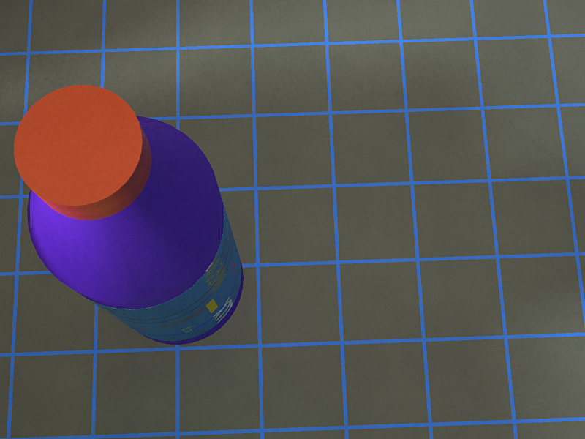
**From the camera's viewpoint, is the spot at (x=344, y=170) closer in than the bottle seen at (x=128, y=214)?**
no

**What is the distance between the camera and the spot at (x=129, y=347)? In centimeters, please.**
34.9

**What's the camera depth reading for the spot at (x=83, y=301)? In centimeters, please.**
35.4

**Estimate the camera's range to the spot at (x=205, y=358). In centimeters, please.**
34.8

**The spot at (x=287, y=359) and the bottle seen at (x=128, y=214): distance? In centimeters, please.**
15.9

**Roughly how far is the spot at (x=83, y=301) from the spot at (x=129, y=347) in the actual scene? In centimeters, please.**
2.9

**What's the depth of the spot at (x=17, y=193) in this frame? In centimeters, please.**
36.7

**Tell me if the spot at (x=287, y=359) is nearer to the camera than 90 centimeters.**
yes

